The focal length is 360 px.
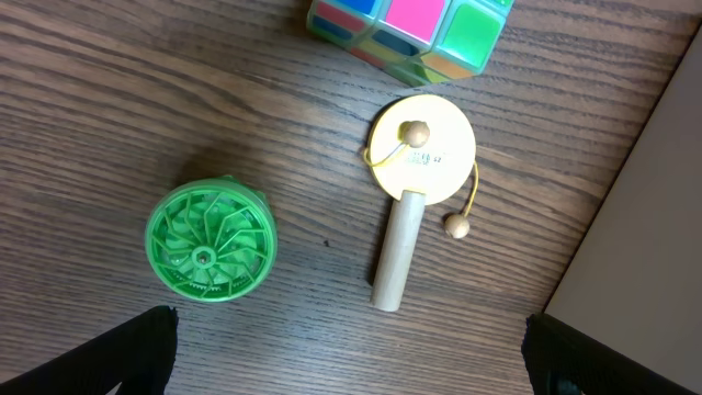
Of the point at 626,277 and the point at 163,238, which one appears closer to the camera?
the point at 163,238

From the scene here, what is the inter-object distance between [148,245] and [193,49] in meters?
0.081

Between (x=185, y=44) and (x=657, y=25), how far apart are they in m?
0.222

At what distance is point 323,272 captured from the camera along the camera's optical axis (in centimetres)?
17.9

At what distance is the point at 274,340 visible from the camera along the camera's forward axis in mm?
184

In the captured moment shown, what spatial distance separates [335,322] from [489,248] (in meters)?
0.091

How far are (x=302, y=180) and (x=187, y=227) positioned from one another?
0.053 meters

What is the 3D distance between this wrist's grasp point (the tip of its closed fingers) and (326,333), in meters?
0.100

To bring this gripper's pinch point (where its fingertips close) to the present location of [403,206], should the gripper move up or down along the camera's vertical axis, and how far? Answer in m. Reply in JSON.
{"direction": "up", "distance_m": 0.030}

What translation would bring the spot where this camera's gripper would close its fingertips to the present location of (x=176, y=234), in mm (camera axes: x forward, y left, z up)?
(42, 67, 20)

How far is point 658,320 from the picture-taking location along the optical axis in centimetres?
15.0

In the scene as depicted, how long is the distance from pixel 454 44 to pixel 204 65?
0.102 meters

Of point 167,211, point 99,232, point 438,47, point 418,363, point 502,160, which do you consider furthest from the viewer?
point 418,363

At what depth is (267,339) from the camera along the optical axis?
18.3cm

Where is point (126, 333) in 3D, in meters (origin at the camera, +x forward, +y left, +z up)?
(0.076, 0.049, -0.029)

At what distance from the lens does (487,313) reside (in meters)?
0.200

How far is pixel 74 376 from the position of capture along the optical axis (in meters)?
0.062

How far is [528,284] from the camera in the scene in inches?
7.86

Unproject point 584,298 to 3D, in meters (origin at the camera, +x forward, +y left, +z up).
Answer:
(0.187, -0.122, -0.053)

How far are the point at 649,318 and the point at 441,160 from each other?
4.48 inches

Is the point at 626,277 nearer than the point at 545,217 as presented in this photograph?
Yes

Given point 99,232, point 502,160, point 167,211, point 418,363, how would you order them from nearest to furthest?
1. point 167,211
2. point 99,232
3. point 502,160
4. point 418,363

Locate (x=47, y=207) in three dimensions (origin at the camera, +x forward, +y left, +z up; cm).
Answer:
(15.2, 13.1, -0.4)

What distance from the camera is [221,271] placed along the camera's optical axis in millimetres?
141

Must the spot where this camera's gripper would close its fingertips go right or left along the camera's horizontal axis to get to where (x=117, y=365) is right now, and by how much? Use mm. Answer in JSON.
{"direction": "left", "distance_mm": 47}

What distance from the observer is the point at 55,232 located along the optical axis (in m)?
0.154

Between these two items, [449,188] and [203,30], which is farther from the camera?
[449,188]
